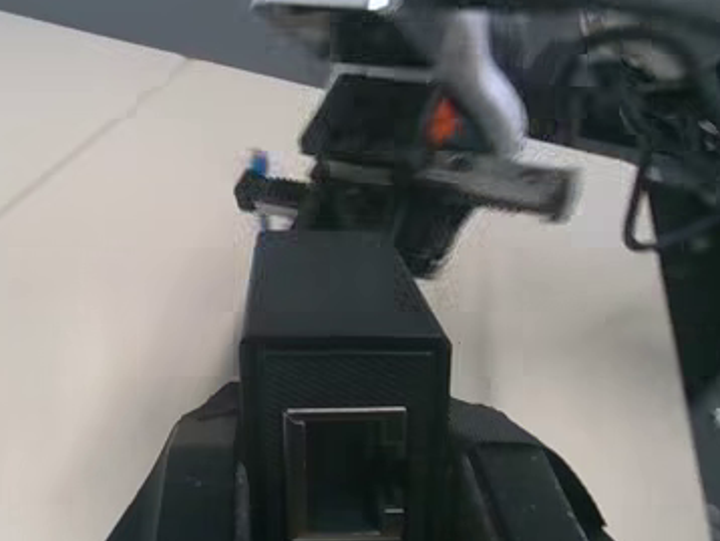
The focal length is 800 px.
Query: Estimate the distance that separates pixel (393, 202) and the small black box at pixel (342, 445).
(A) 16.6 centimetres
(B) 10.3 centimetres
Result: A
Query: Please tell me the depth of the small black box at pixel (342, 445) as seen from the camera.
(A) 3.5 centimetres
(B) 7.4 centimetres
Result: B
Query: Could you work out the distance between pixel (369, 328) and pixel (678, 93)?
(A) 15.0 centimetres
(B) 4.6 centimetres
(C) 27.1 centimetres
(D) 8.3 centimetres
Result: C
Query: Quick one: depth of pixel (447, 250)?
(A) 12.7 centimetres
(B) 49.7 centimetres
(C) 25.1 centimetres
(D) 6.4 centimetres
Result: C
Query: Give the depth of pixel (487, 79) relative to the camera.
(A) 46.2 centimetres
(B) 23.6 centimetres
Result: B
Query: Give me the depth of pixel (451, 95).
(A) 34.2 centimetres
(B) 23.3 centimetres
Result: B
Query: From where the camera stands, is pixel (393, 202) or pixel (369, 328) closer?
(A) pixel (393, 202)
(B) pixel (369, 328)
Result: B
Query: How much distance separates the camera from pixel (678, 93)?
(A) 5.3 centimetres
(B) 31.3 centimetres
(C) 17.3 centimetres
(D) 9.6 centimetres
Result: B
